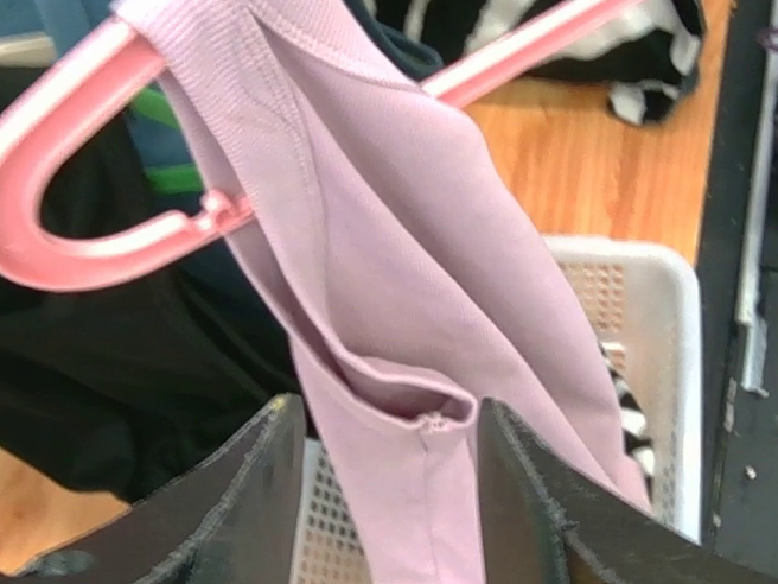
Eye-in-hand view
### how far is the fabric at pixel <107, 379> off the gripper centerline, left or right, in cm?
20.0 centimeters left

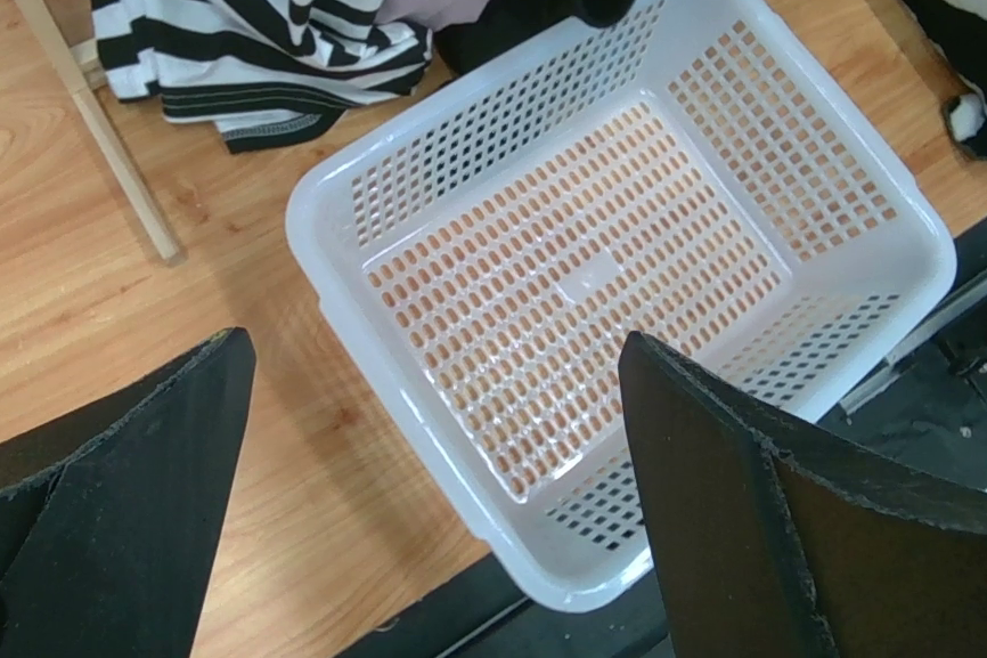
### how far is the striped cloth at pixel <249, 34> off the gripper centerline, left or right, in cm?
10.8 centimeters left

